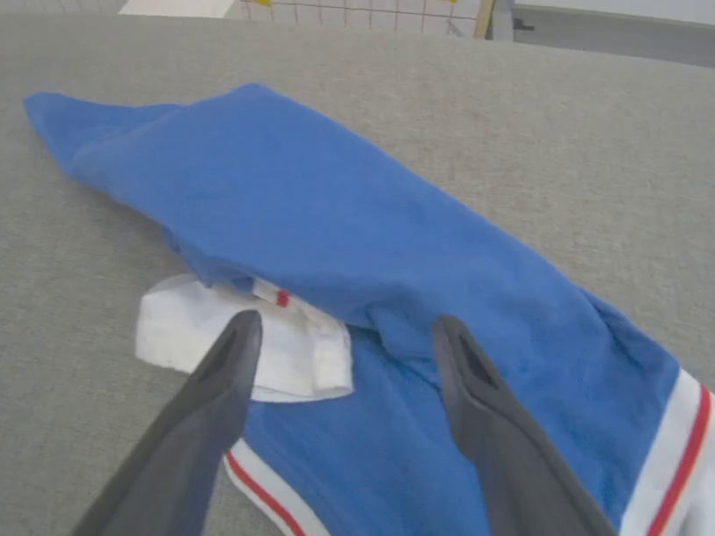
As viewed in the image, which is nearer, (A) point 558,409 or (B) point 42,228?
(A) point 558,409

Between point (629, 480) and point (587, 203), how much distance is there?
0.144 m

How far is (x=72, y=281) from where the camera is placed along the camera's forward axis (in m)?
0.210

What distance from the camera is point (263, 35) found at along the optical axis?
0.328 metres

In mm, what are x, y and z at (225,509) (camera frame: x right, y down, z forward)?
(-53, 98, 168)

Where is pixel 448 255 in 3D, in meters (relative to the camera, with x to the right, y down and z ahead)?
(0.040, -0.005, 0.194)

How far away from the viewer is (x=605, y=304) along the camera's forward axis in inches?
8.01

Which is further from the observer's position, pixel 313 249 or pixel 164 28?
pixel 164 28

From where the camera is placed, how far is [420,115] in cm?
27.9

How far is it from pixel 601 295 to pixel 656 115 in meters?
0.148

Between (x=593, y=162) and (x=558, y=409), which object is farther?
(x=593, y=162)

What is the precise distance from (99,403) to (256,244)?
10.2 centimetres

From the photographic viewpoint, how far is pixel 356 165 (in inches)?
8.38

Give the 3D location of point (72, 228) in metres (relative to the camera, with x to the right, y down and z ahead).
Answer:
(-0.154, -0.022, 0.225)

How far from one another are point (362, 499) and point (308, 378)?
0.171 ft

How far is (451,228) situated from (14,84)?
0.324m

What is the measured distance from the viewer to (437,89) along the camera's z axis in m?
0.293

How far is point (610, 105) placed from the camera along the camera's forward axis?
290 millimetres

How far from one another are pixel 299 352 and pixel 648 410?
0.474 ft

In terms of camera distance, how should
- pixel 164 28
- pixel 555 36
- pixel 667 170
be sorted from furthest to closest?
pixel 555 36 > pixel 164 28 > pixel 667 170

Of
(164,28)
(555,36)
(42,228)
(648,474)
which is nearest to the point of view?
(648,474)

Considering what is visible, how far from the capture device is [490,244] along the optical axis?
7.84 inches

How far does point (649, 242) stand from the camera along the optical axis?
0.236 m
